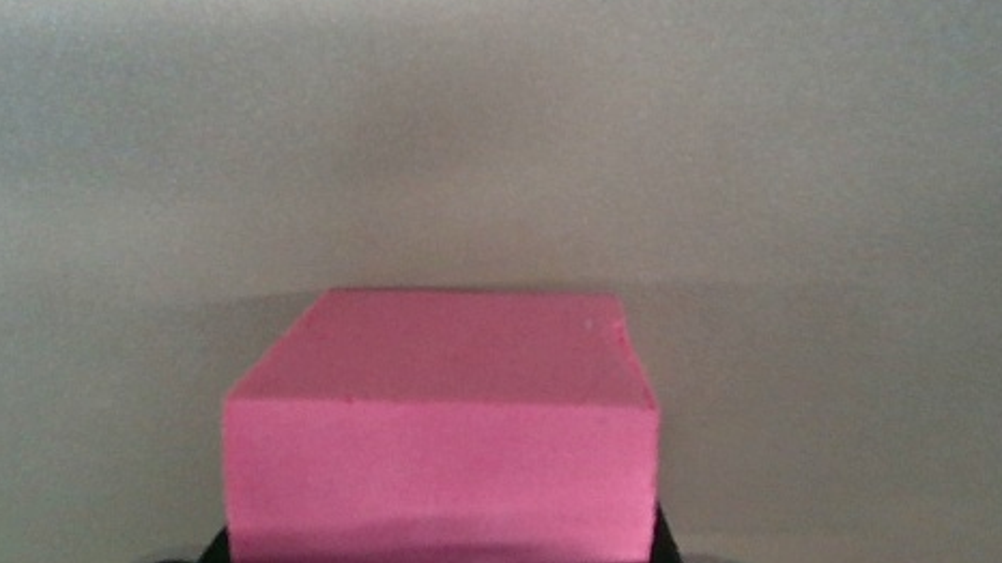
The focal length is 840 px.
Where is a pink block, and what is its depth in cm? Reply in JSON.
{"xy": [444, 450], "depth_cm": 11.2}
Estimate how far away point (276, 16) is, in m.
0.15
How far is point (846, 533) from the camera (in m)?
0.18
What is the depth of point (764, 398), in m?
0.17
